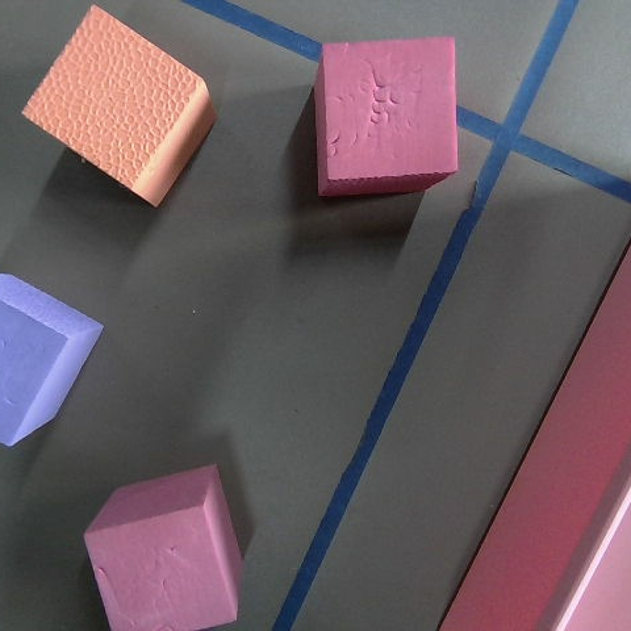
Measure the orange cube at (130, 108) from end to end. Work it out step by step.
Real size ≈ 7.9 cm
Edge pixels: (58, 59), (193, 152)
Size in pixels = √((193 − 58)² + (152 − 59)²) = 164 px
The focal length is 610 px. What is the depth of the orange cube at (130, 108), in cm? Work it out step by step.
Depth = focal length × real size ÷ size in pixels = 610 × 7.9 ÷ 164 = 29.4 cm
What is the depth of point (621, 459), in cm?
25.9
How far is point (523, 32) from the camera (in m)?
0.331
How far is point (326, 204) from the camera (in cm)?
33.6
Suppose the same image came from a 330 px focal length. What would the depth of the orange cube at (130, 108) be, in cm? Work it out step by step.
Depth = focal length × real size ÷ size in pixels = 330 × 7.9 ÷ 164 = 15.9 cm
